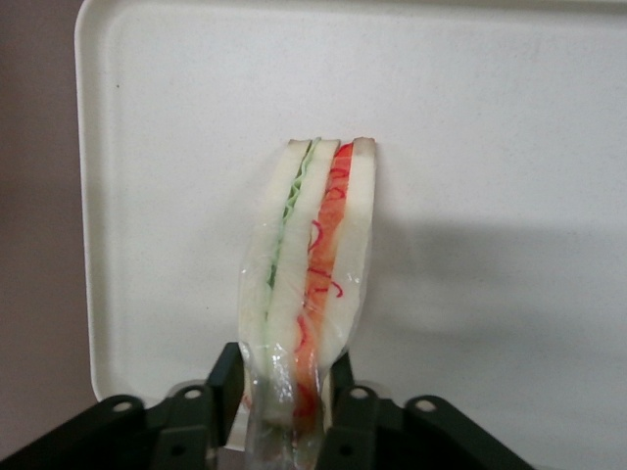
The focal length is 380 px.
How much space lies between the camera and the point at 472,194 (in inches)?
7.70

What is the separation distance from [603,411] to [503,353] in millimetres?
64

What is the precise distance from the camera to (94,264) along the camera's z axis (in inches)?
9.19

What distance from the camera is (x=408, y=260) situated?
8.18 inches

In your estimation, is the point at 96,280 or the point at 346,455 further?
the point at 96,280

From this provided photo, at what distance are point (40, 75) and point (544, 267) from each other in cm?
29.9

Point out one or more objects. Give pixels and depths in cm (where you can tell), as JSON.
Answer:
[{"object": "clear-wrapped sandwich", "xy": [313, 245]}, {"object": "tray", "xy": [490, 148], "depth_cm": 19.0}]

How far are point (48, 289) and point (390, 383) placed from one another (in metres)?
0.227

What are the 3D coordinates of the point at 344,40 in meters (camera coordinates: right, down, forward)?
(0.014, -0.100, 0.189)

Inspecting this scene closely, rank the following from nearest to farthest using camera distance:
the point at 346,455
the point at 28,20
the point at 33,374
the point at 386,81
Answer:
the point at 346,455 → the point at 386,81 → the point at 28,20 → the point at 33,374

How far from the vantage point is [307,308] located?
139 millimetres

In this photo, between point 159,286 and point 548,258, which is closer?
point 548,258

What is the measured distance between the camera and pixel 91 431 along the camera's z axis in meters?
0.098

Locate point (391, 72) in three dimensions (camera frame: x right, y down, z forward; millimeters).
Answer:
(37, -83, 189)

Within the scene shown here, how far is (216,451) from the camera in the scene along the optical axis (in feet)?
0.392

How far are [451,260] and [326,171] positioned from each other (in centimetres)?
8.8

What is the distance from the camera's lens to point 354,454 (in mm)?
84

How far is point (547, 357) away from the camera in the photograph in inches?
8.21
